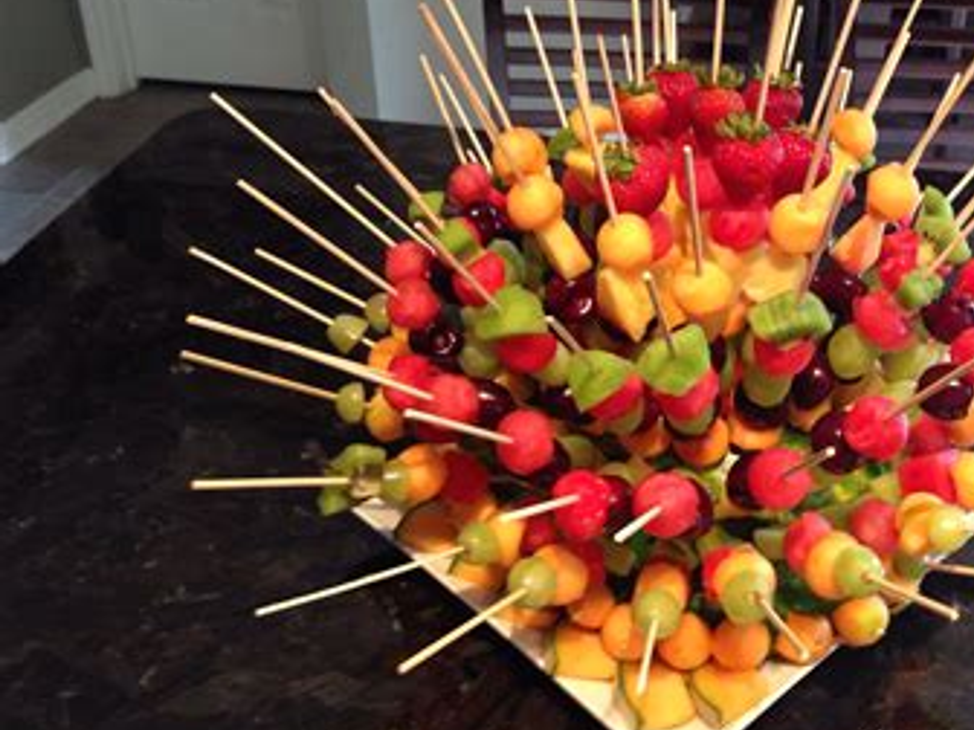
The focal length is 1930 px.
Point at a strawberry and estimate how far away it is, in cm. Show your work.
Location: (746, 157)
Opposite edges: (740, 114), (749, 201)
Span in the image = sqrt((749 - 740)^2 + (201 - 114)^2) = 87 px
Physical span: about 5.2 cm
Distance from the camera = focal length * physical span / span in the image = 1930 * 5.2 / 87 = 115.4 cm
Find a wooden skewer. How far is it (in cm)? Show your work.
Location: (308, 354)
Opposite edges: (186, 317), (433, 395)
Span in the image = sqrt((433 - 186)^2 + (395 - 317)^2) = 259 px
Physical span: about 15.1 cm
Distance from the camera = focal length * physical span / span in the image = 1930 * 15.1 / 259 = 112.5 cm
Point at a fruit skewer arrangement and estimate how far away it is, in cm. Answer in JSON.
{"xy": [679, 354], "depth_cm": 111.0}
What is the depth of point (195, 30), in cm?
397.8
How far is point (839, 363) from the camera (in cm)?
119.5
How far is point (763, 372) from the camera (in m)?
1.173
